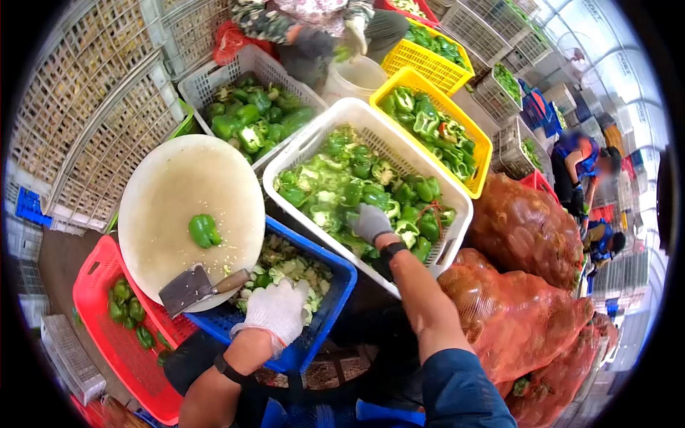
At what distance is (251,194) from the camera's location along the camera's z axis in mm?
509

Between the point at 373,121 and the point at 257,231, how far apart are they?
0.503 metres

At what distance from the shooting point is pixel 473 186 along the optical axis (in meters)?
0.741

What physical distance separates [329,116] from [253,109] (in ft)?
0.803

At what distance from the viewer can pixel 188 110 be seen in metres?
0.539

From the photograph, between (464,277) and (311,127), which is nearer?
(464,277)

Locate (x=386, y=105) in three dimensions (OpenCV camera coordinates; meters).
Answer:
(0.172, -0.358, 0.762)

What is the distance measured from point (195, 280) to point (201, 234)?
114 mm

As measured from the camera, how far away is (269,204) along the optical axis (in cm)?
77.9

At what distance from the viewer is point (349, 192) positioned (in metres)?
0.694

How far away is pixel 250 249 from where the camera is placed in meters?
0.470

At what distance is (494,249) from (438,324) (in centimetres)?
61.3

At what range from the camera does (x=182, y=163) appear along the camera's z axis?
0.477 m

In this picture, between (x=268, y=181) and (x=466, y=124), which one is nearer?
(x=268, y=181)

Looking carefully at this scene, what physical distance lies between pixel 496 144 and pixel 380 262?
4.060 ft

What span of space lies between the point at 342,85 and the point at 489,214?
77.8 centimetres

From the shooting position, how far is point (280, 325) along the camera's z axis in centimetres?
29.3

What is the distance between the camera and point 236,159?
1.703 feet

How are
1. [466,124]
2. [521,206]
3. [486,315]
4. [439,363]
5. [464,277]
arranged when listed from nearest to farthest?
[439,363] → [486,315] → [464,277] → [521,206] → [466,124]

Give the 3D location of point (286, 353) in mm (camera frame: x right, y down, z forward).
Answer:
(-165, 465, 535)

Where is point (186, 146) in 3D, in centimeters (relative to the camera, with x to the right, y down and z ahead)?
(-43.3, -15.1, 49.2)

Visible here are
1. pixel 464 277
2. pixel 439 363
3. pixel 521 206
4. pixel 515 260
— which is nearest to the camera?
pixel 439 363

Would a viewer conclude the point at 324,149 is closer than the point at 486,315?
No
